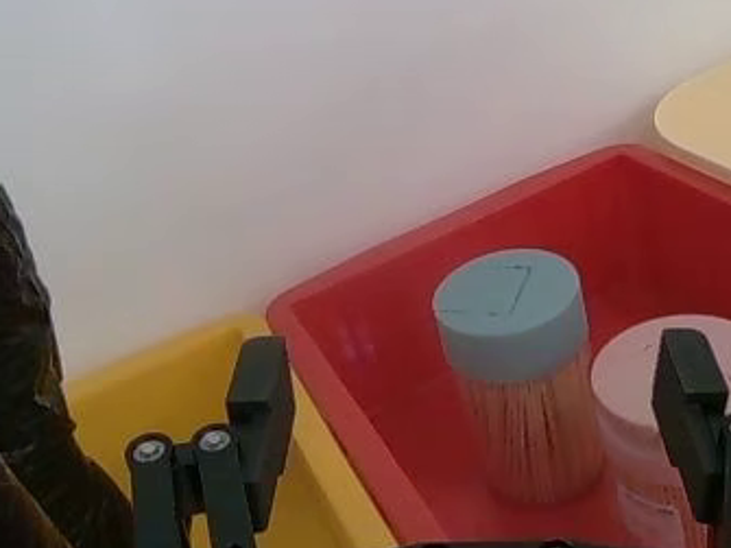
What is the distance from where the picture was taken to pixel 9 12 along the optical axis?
301mm

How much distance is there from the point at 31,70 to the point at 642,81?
0.858 ft

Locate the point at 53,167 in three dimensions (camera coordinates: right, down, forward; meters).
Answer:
(-0.112, -0.039, 0.323)

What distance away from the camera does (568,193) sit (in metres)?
0.370

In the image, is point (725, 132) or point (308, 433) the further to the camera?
point (725, 132)

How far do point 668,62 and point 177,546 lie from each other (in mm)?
347

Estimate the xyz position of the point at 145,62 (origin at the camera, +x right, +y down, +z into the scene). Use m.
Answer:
(-0.079, -0.077, 0.321)

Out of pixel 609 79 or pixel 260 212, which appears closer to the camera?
pixel 260 212

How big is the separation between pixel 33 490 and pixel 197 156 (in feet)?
0.453

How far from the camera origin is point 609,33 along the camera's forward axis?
1.254 feet

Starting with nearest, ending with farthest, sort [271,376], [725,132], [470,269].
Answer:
[271,376] → [470,269] → [725,132]

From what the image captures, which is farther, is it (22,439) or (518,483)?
(518,483)

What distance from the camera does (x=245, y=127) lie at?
34.2 centimetres

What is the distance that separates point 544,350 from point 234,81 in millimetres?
158

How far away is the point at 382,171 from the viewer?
1.208ft

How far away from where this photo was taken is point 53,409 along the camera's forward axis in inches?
10.45

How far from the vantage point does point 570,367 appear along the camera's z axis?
0.908 feet

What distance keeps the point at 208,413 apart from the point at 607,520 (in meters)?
0.163

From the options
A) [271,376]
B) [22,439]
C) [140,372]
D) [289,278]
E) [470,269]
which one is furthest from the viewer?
[289,278]

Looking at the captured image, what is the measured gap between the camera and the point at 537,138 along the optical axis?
388mm

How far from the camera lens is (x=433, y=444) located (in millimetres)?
351

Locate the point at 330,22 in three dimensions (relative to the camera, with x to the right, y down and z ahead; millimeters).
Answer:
(-13, -97, 338)

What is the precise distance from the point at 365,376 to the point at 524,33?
0.533ft
